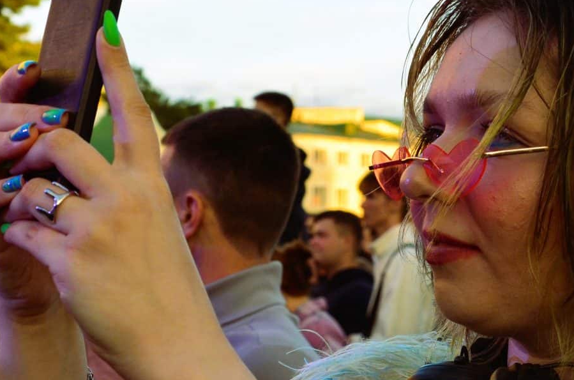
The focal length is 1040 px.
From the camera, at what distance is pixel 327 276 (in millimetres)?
8830

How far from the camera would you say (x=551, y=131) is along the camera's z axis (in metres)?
1.39

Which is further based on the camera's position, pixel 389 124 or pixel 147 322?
pixel 389 124

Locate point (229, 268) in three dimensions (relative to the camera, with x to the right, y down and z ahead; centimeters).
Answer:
(-19, 27, 357)

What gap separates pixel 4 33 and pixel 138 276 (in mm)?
32333

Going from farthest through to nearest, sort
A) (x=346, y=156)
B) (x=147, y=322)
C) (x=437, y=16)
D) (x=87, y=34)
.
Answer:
(x=346, y=156), (x=437, y=16), (x=87, y=34), (x=147, y=322)

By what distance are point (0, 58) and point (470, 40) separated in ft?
101

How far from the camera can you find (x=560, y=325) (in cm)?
145

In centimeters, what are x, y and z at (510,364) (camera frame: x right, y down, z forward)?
(33, 26, 151)

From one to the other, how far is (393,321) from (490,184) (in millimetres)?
4836

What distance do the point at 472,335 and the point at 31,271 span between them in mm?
754

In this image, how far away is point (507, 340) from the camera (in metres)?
1.69

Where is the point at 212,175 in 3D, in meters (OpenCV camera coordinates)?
(-0.25, -0.05, 3.62)

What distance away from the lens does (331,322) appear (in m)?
5.44

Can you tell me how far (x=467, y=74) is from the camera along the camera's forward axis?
4.86 feet

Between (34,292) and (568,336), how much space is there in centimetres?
75

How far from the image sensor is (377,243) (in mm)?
7866

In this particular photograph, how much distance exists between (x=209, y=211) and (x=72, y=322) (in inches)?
81.6

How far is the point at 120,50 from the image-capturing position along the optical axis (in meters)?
1.27

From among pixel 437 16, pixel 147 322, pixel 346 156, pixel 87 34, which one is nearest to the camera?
pixel 147 322

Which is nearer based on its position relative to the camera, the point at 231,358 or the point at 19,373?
the point at 231,358

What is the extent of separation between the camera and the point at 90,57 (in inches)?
52.0

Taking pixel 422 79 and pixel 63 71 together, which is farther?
pixel 422 79
